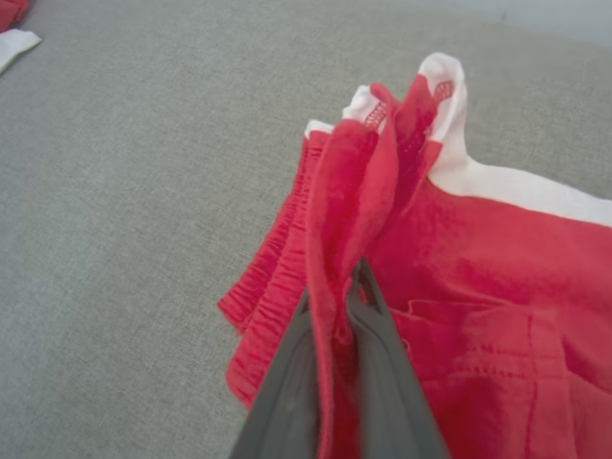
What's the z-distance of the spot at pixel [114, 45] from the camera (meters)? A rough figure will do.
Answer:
0.28 m, roughly.
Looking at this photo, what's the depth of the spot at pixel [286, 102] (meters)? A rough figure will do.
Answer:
Roughly 0.21 m from the viewpoint.
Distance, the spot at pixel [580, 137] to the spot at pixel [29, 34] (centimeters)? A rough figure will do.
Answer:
Straight line: 43 cm.
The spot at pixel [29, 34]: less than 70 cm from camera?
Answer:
yes
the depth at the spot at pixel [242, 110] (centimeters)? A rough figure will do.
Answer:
Its depth is about 21 cm.
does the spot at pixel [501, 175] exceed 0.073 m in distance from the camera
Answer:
yes
